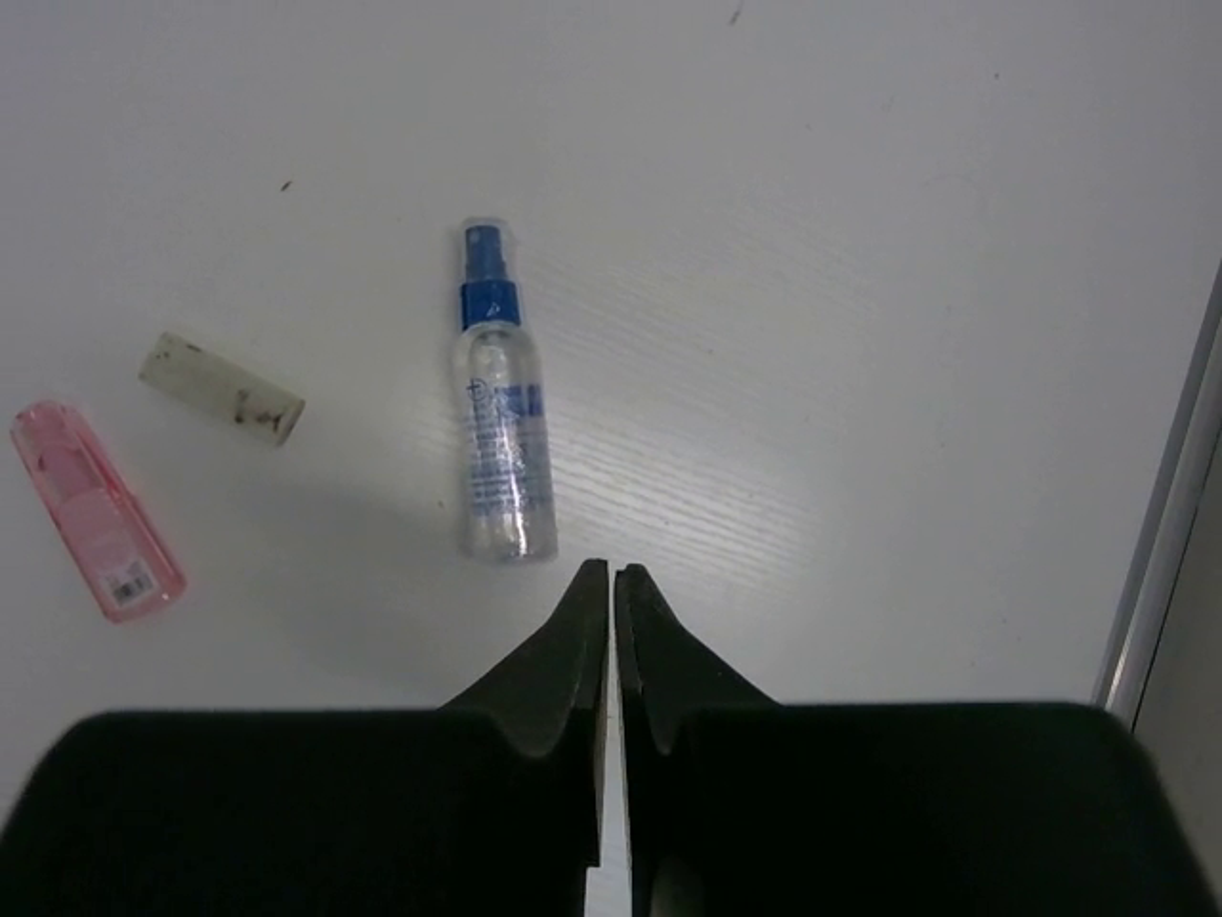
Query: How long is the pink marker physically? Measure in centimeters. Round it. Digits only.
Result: 8
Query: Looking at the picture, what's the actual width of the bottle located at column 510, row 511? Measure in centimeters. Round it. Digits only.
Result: 3
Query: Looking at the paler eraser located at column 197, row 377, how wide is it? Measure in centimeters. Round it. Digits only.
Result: 2
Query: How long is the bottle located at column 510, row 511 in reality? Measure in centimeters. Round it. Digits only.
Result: 13
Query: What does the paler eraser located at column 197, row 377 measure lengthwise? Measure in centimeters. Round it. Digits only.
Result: 6
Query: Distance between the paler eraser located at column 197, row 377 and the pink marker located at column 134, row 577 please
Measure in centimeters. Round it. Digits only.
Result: 8
